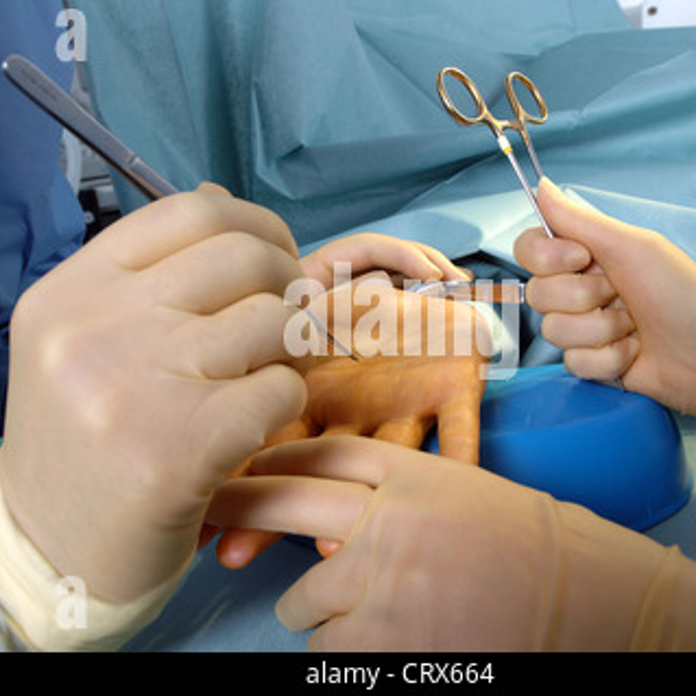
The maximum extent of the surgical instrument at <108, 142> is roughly 14.5 centimetres.
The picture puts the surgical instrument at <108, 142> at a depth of 30.3 centimetres.
